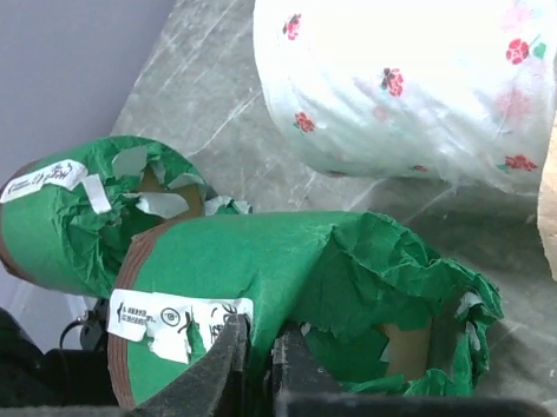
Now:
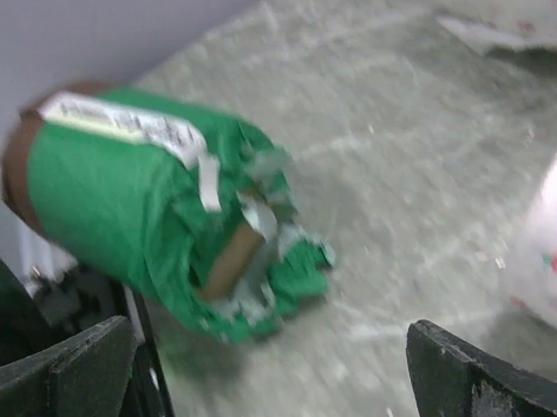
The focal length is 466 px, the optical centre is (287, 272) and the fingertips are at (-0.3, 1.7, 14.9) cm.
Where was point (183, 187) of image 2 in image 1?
[74, 205]
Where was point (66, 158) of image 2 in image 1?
[14, 222]
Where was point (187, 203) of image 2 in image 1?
[80, 215]
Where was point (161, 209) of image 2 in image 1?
[61, 227]
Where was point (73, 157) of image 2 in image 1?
[17, 219]
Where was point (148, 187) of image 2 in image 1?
[52, 217]
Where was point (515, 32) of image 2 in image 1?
out of view
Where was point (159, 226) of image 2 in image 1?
[66, 240]
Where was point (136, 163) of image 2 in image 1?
[43, 203]
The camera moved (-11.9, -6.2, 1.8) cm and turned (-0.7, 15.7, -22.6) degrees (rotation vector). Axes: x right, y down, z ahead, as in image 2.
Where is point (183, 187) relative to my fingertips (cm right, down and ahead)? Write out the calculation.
Same point in image 1: (74, 205)
Lens distortion: small
Corrected for the turn = (74, 205) rotated by (0.7, -15.7, 22.6) degrees = (-49, 68)
Disparity in x = -49 − 183 = -232 px
Pixels from centre = -49 − 287 = -336 px
Depth = (focal length × move right − pixels from centre × move ahead) ÷ disparity = (466 × (-11.9) − (-336) × 1.8) ÷ (-232) = (-5545.4 − (-604.8)) ÷ (-232) = -4940.6 ÷ (-232) = 21.3 cm
Right of the camera = (x − centre x) × depth ÷ focal length = (183 − 287) × 21.3 ÷ 466 = -4.8 cm
Down from the camera = (y − centre y) × depth ÷ focal length = (187 − 272) × 21.3 ÷ 466 = -3.9 cm
From the fingertips = (right, down, depth) − fingertips = (-4.8, -3.9, 21.3) − (-0.3, 1.7, 14.9) = (-4.5, -5.6, 6.4) cm
Between the fingers? no
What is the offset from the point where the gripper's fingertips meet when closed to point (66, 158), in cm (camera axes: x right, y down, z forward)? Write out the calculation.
Same point in image 1: (14, 222)
Lens distortion: small
Corrected for the turn = (14, 222) rotated by (0.7, -15.7, 22.6) degrees = (-138, 51)
Disparity in x = -138 − 66 = -204 px
Pixels from centre = -138 − 287 = -425 px
Depth = (focal length × move right − pixels from centre × move ahead) ÷ disparity = (466 × (-11.9) − (-425) × 1.8) ÷ (-204) = (-5545.4 − (-765)) ÷ (-204) = -4780.4 ÷ (-204) = 23.4 cm
Right of the camera = (x − centre x) × depth ÷ focal length = (66 − 287) × 23.4 ÷ 466 = -11.1 cm
Down from the camera = (y − centre y) × depth ÷ focal length = (158 − 272) × 23.4 ÷ 466 = -5.7 cm
From the fingertips = (right, down, depth) − fingertips = (-11.1, -5.7, 23.4) − (-0.3, 1.7, 14.9) = (-10.8, -7.4, 8.5) cm
Between the fingers? no
